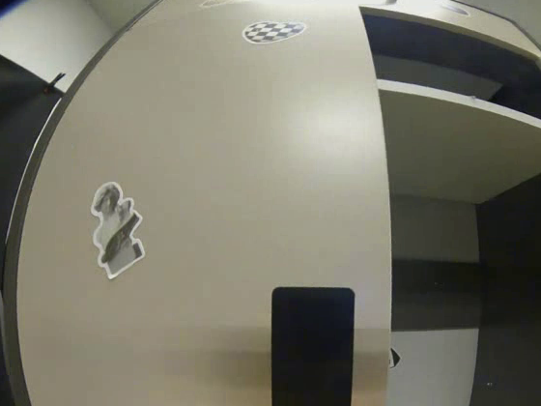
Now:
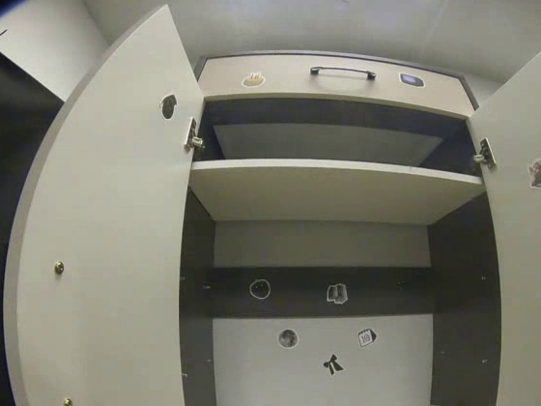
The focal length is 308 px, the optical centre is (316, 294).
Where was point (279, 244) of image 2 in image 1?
hidden
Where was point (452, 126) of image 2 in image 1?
[516, 66]
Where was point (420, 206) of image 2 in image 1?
[480, 169]
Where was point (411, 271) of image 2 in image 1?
[449, 267]
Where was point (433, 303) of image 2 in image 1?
[480, 313]
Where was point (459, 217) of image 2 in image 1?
[530, 192]
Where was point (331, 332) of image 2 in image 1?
hidden
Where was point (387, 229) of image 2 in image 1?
[421, 206]
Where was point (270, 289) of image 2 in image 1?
hidden
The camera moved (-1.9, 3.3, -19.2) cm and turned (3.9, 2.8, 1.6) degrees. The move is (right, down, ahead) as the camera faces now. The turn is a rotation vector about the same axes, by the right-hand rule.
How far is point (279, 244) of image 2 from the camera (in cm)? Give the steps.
Same point in image 1: hidden, so can't triangulate
Depth ≈ 64.1 cm
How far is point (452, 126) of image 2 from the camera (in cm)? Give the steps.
Same point in image 1: (516, 66)
Lens distortion: too large to triangulate
Depth ≈ 44.4 cm
